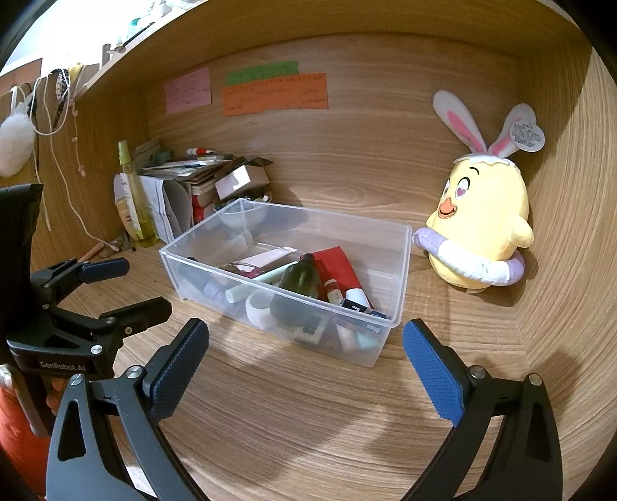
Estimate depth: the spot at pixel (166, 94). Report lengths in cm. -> Roughly 39.6 cm from the viewpoint.
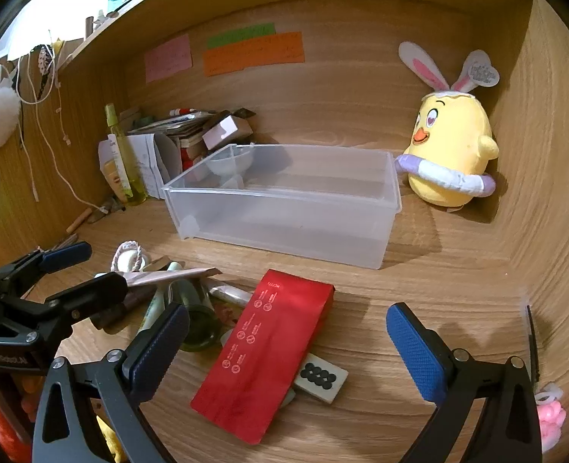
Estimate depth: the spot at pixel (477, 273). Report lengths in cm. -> Roughly 19.2 cm from the viewpoint.
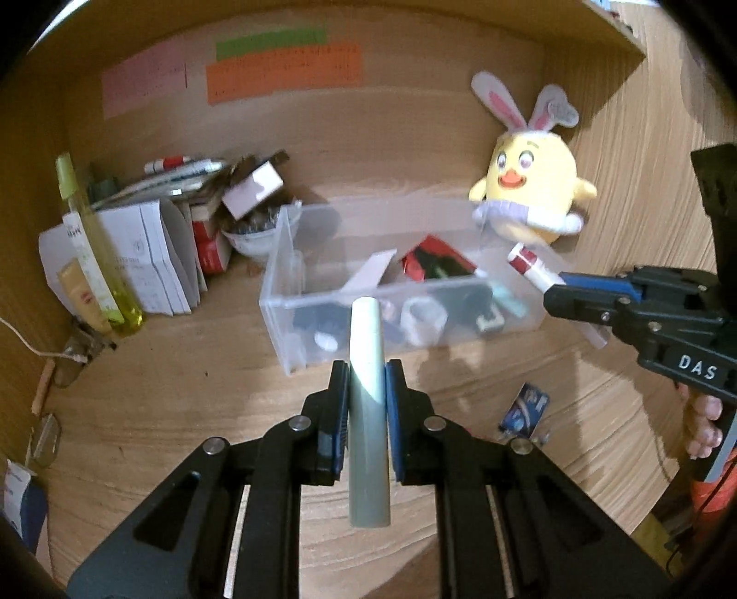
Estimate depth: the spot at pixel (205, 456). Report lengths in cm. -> Roughly 6.1 cm from the viewpoint.
